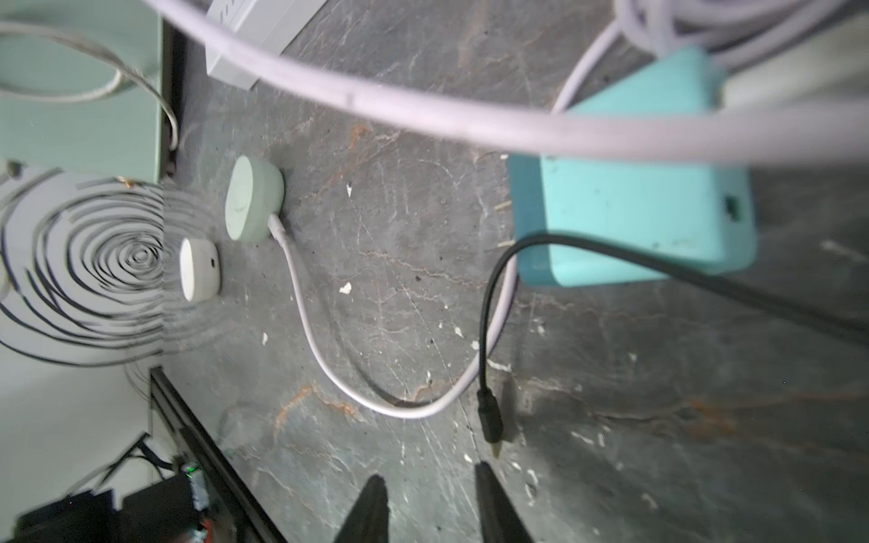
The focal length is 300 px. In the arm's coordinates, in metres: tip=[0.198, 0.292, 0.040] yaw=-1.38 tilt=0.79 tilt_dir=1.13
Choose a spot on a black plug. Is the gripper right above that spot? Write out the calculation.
Black plug: at (489, 418)
Going straight down, the gripper lands at: (481, 409)
Offset right in the picture ≈ 0.004 m
Offset up in the picture ≈ -0.003 m
Picture right, in the arm's axes = (cos(yaw), sin(yaw)) = (cos(-1.38), sin(-1.38)) = (0.190, -0.982)
Picture up, in the arm's axes = (-sin(yaw), cos(yaw)) = (0.982, 0.190)
Move = offset right · picture right + offset up · picture up = 0.004 · (0.190, -0.982) + (-0.003) · (0.982, 0.190) = (-0.002, -0.004) m
Target = tip + move = (0.198, 0.292) + (-0.002, -0.004) = (0.196, 0.288) m
Distance to move = √((-0.002)² + (-0.004)²) = 0.004 m
Lined up (within 0.02 m)? 0.004 < 0.02, so yes
